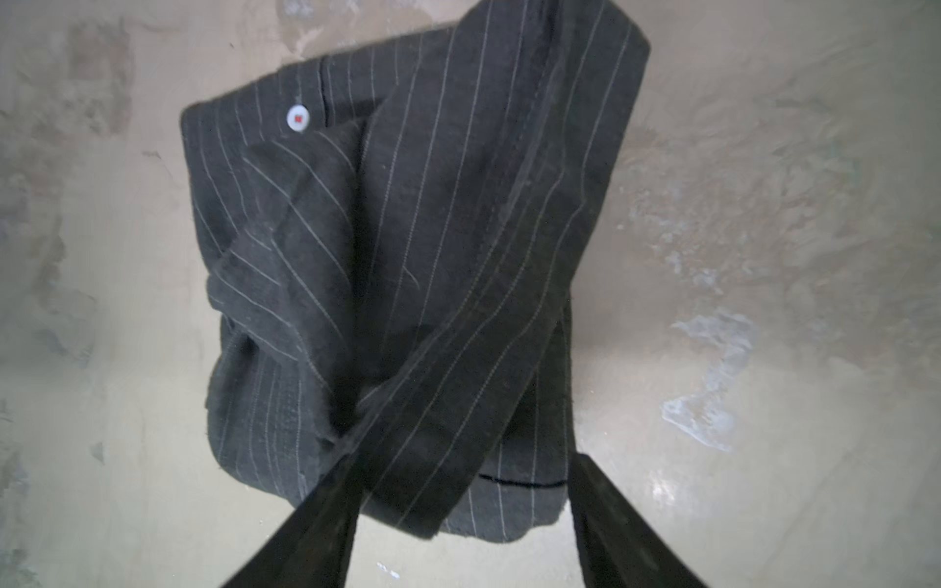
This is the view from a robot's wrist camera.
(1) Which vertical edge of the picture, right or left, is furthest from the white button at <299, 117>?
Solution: Right.
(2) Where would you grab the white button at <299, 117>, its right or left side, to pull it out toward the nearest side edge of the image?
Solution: Left.
